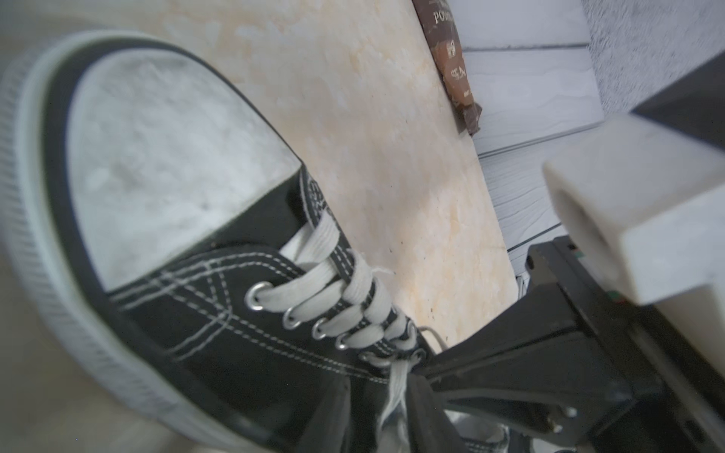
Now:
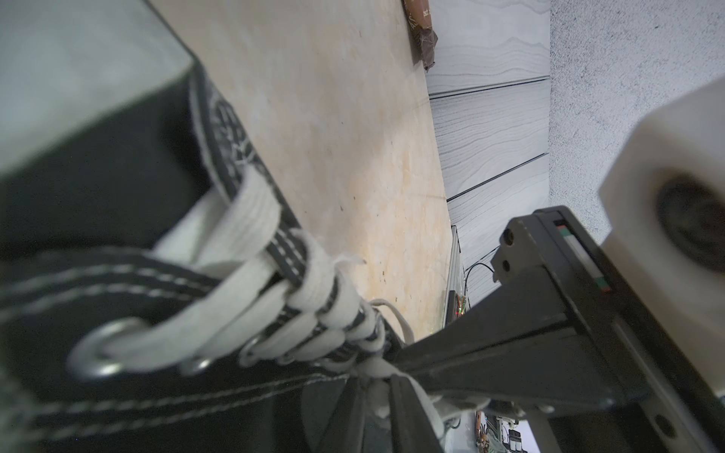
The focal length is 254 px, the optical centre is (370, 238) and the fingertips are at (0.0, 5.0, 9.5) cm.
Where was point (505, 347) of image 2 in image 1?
[520, 350]
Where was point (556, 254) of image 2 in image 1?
[569, 272]
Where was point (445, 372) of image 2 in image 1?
[469, 373]
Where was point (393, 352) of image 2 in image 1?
[427, 358]
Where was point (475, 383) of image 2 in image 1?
[495, 381]
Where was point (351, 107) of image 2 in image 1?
[399, 174]
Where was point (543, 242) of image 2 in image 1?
[556, 263]
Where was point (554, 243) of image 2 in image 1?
[567, 263]
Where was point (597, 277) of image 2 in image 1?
[609, 291]
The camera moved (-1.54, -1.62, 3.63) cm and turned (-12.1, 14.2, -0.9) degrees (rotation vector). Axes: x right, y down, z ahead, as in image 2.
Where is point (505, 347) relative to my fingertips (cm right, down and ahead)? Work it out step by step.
Same point in image 1: (520, 350)
Lens distortion: small
With the camera's turn undone = (520, 350) rotated by (12.1, -14.2, 0.9) degrees = (437, 284)
Parallax in x = 437 − 505 = -68 px
Pixels from centre = 437 − 370 = 67 px
Depth = (focal length × move right − pixels from centre × move ahead) / parallax = (254 × (-1.54) − 67 × 3.63) / (-68) = (-391.16 − 243.21) / (-68) = -634.37 / (-68) = 9.3 cm
Right of the camera ≈ 4.9 cm
Down from the camera ≈ 3.7 cm
From the fingertips = (right, down, depth) − fingertips = (4.9, 3.7, 9.3) − (0.0, 5.0, 9.5) = (4.9, -1.3, -0.2) cm
Would the fingertips close on that exact spot? maybe
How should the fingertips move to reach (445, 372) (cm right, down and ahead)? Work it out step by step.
Same point in image 1: (469, 373)
Lens distortion: small
With the camera's turn undone = (469, 373) rotated by (12.1, -14.2, 0.9) degrees = (395, 305)
Parallax in y = 305 − 372 = -67 px
Pixels from centre = 305 − 238 = 67 px
Depth = (focal length × move down − pixels from centre × move ahead) / parallax = (254 × (-1.62) − 67 × 3.63) / (-67) = (-411.48 − 243.21) / (-67) = -654.69 / (-67) = 9.8 cm
Right of the camera ≈ 2.8 cm
Down from the camera ≈ 4.8 cm
From the fingertips = (right, down, depth) − fingertips = (2.8, 4.8, 9.8) − (0.0, 5.0, 9.5) = (2.8, -0.2, 0.3) cm
Would the fingertips close on that exact spot? maybe
